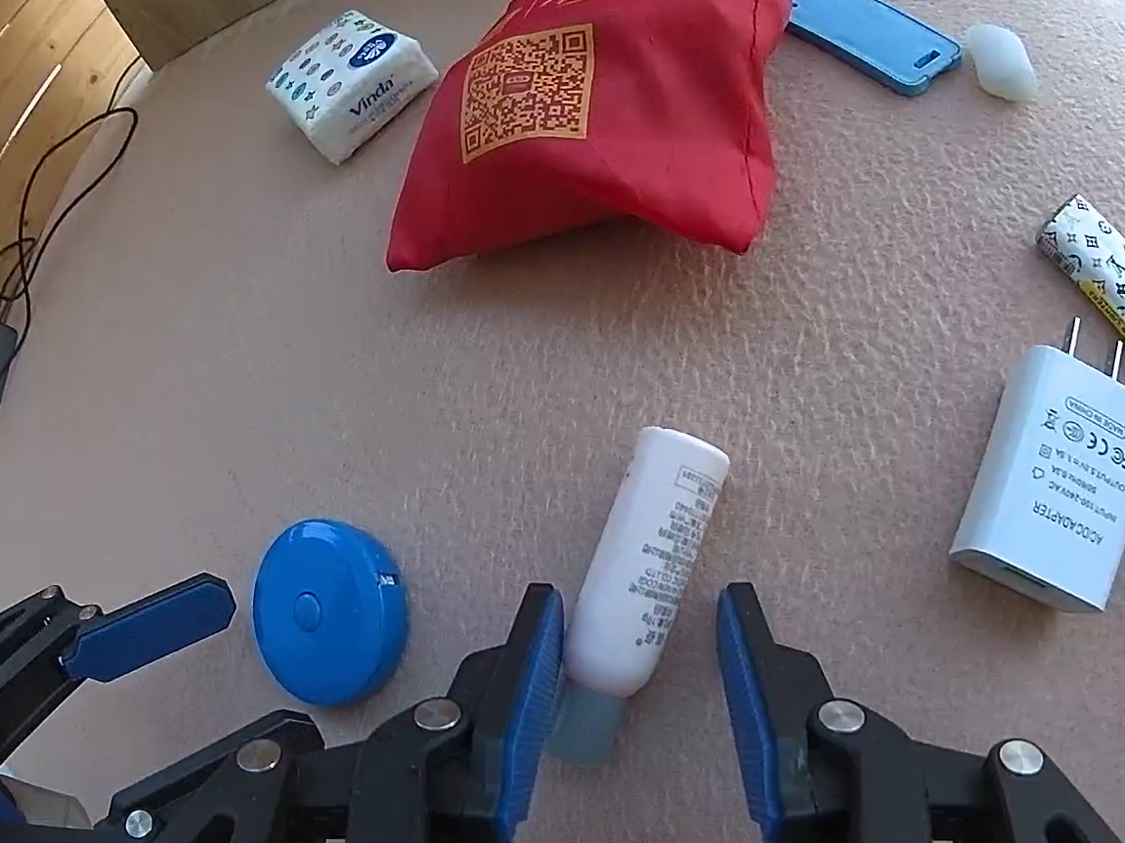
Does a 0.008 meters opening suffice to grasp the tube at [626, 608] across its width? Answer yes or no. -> no
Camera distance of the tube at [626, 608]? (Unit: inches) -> 4.4 inches
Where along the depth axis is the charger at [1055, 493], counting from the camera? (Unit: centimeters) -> 9.6 centimeters
